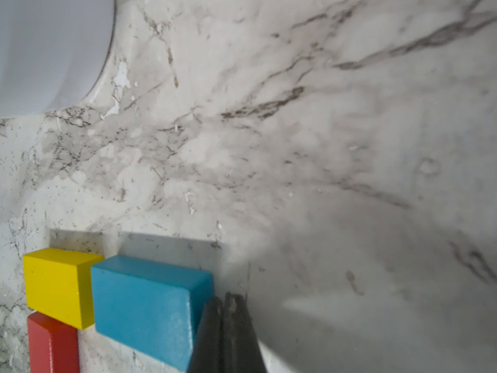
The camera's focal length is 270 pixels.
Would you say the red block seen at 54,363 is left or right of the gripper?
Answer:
left
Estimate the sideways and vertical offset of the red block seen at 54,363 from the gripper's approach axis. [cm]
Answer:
left 9.1 and down 7.2
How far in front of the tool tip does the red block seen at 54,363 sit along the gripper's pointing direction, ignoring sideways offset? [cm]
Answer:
2.3
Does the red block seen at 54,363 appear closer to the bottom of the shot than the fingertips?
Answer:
yes
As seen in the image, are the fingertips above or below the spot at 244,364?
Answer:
above
